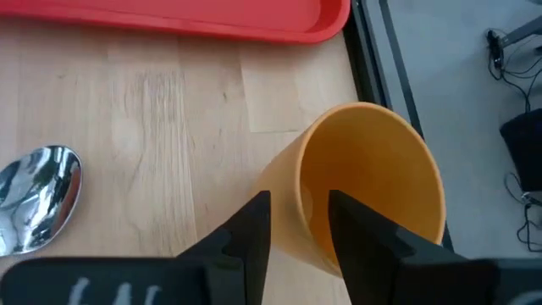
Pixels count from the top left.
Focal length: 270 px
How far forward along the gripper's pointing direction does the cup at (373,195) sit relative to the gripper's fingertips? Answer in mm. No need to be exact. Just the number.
36
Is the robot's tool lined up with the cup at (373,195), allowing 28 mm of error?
no
